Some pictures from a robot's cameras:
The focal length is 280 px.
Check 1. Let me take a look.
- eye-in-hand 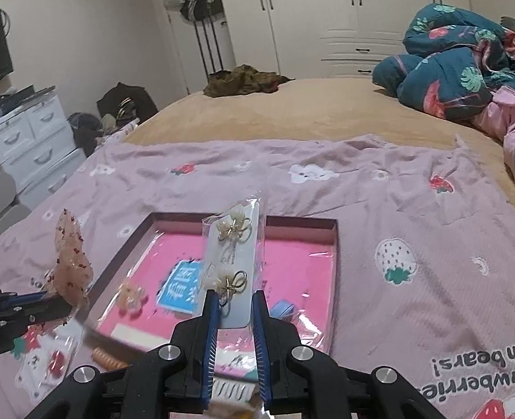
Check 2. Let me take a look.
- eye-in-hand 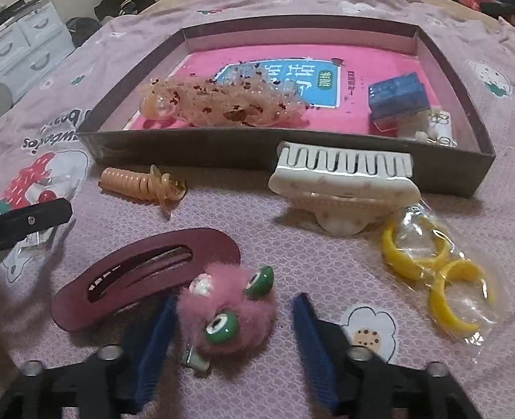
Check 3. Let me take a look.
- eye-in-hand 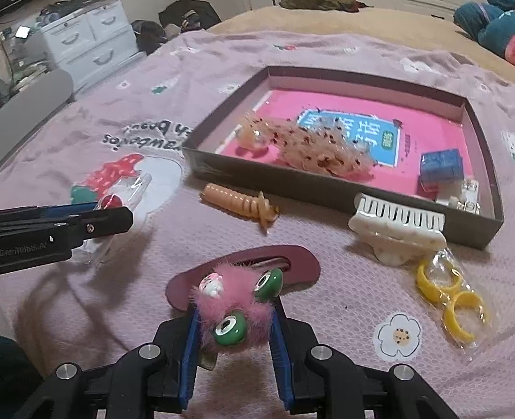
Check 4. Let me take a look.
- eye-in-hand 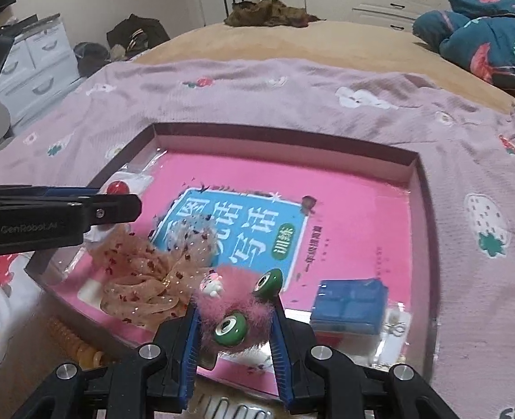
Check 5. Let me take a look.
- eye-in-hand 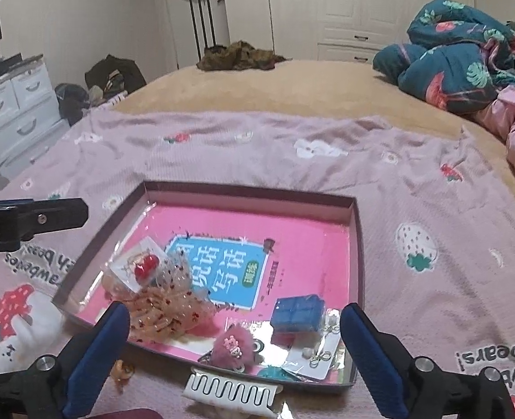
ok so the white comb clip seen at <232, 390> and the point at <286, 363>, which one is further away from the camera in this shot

The point at <286, 363>.

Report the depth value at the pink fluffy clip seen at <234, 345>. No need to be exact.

20 cm.

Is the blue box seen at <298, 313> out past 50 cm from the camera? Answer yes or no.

No.

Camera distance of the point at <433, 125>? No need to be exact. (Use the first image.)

76 cm.

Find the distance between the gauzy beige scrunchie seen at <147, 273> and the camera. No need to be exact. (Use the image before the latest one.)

17 cm.

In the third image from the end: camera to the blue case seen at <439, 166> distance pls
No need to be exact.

21 cm.

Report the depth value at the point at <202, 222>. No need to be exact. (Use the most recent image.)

37 cm.

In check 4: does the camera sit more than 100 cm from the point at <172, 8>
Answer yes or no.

Yes.

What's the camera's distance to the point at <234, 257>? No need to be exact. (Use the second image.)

14 cm.

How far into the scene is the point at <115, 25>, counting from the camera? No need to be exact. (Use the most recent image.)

199 cm.

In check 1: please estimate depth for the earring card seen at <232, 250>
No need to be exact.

13 cm.

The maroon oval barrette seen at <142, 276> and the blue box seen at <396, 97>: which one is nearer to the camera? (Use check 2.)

The maroon oval barrette.

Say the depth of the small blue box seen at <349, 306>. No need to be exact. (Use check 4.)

14 cm.

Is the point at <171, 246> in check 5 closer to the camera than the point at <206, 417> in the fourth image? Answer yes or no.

No.

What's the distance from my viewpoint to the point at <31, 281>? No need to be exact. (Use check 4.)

20 cm.

